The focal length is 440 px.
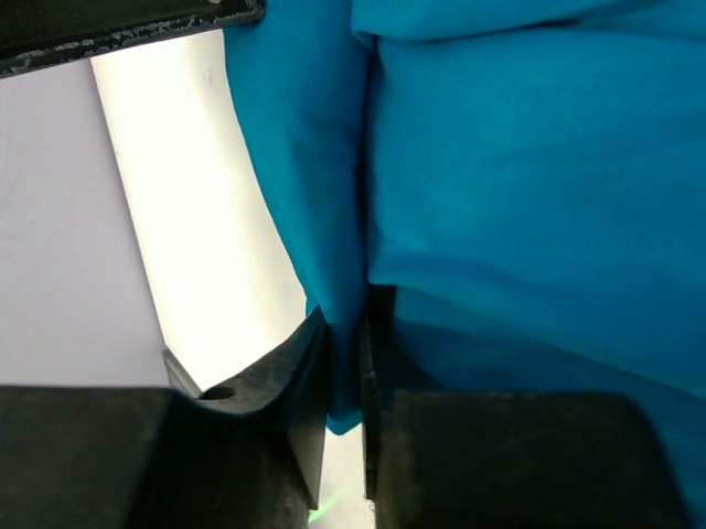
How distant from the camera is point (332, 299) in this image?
0.121 meters

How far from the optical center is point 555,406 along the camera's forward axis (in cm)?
3.3

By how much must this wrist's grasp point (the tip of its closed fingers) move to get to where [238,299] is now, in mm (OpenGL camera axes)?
(-66, -3, -103)

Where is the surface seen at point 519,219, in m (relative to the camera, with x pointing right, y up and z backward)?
(0.031, 0.008, -0.085)

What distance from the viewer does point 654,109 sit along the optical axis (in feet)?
0.206

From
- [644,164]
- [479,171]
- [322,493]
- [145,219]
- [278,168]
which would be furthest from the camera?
[145,219]

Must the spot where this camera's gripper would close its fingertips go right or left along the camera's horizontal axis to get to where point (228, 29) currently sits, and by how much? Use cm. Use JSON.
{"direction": "left", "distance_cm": 3.0}

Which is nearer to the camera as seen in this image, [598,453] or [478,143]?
[598,453]

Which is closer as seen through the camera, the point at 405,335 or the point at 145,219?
the point at 405,335

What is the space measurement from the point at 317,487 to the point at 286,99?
0.311 feet

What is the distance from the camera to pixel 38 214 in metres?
0.413

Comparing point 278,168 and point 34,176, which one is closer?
point 278,168

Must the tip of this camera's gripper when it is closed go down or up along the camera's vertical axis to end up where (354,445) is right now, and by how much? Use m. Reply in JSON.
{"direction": "down", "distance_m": 0.062}

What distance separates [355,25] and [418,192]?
39 mm

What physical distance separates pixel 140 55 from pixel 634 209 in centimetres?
29.6

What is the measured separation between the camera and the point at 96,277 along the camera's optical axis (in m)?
0.457

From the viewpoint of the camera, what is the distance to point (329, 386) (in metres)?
0.128

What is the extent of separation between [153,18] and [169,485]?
106 mm

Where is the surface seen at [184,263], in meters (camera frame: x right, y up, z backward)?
(-0.135, -0.001, -0.329)

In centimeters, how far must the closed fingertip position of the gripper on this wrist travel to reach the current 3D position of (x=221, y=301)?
15.6

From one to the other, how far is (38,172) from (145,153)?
0.522ft

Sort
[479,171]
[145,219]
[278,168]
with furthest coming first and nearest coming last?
[145,219] > [278,168] > [479,171]

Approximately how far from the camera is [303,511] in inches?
3.39

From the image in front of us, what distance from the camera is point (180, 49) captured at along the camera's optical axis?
21.4 cm

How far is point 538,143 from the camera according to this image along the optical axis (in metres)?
0.077

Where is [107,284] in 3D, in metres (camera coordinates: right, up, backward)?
(-0.276, -0.025, -0.467)

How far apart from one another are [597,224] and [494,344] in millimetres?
38
